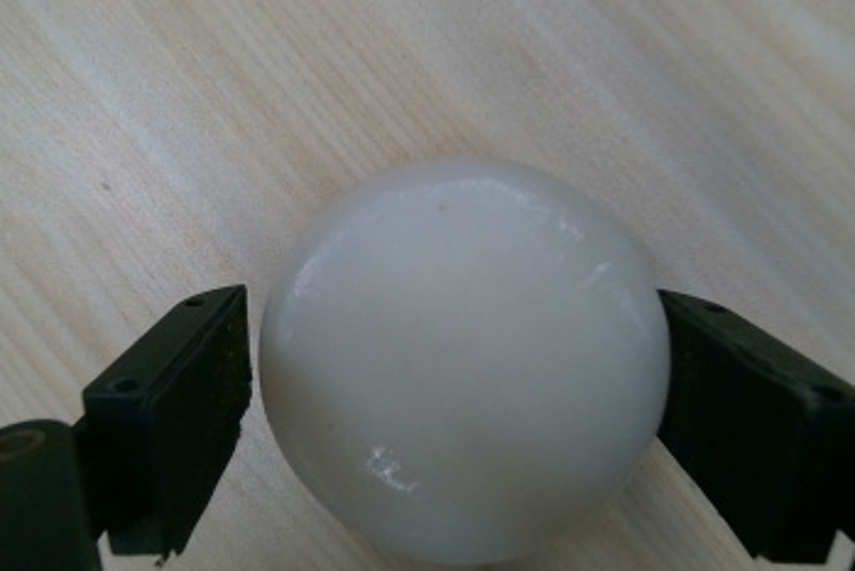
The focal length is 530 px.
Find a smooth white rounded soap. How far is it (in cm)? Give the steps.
Location: (466, 349)
Opposite edges: (322, 501), (606, 216)
Span in pixels = √((606 − 322)² + (501 − 216)²) = 402 px
Real span ≈ 5.6 cm
Depth = focal length × real span / span in pixels = 530 × 5.6 / 402 = 7.4 cm
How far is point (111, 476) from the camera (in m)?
0.065
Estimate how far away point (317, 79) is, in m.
0.112
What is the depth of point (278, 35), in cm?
11.2
